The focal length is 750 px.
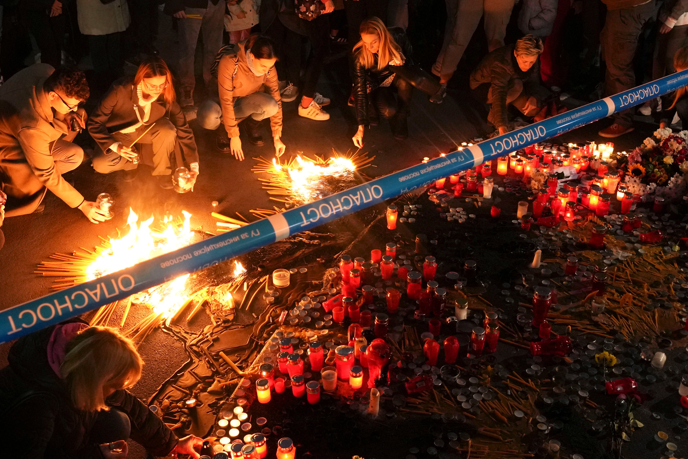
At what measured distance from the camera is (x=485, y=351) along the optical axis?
477 centimetres

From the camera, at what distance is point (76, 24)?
8847 mm

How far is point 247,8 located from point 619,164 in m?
4.16

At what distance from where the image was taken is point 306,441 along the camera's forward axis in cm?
410

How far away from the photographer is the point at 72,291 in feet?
9.58

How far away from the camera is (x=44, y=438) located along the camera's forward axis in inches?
118

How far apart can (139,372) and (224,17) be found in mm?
5964

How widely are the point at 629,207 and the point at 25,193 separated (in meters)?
4.99

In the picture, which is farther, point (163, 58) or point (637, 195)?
point (163, 58)

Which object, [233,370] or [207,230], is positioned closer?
[233,370]

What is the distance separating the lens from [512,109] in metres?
7.87

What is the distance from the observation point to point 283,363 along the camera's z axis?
14.5 ft

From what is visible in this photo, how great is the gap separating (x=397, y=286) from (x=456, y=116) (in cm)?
354

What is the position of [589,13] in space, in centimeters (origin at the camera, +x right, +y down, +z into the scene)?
(281, -247, 866)

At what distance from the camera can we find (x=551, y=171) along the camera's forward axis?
6.88m

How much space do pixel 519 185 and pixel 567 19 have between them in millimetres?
3135

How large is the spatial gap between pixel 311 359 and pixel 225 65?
11.0 feet

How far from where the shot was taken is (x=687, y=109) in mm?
7546

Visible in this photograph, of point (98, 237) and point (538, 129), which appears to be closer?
point (538, 129)

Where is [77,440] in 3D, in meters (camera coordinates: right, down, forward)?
(-1.17, 0.93, 3.23)

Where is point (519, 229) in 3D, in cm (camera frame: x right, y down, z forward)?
(145, 0, 617)

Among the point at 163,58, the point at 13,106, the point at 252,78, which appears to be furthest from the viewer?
the point at 163,58

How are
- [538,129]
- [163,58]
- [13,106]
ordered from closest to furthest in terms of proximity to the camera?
[538,129]
[13,106]
[163,58]
